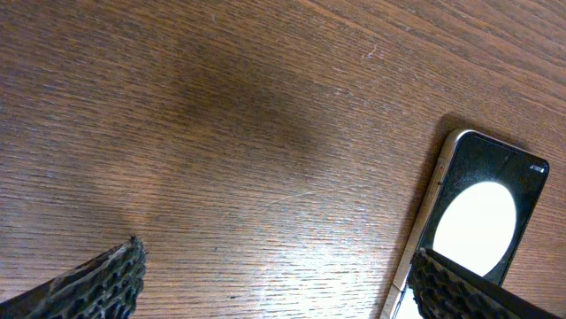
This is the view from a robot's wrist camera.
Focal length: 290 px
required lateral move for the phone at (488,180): right
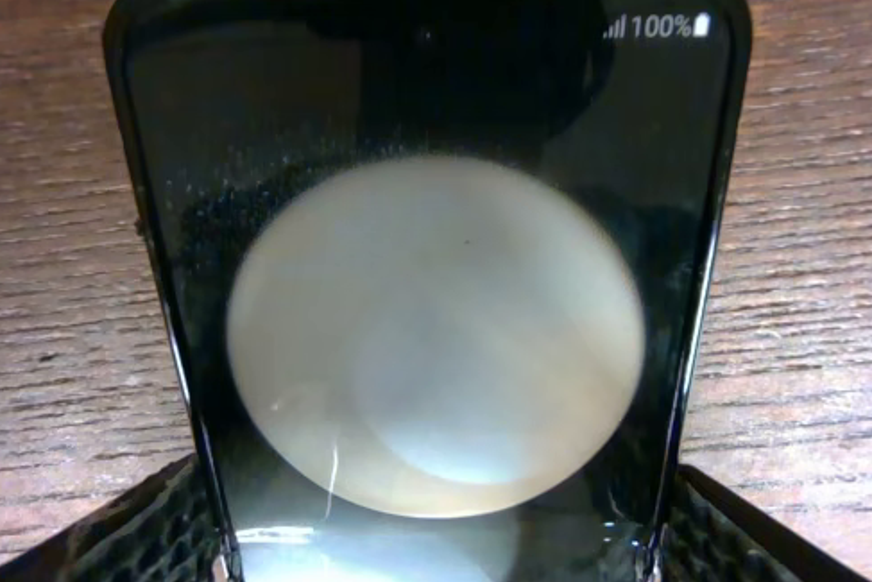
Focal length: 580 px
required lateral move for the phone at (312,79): left
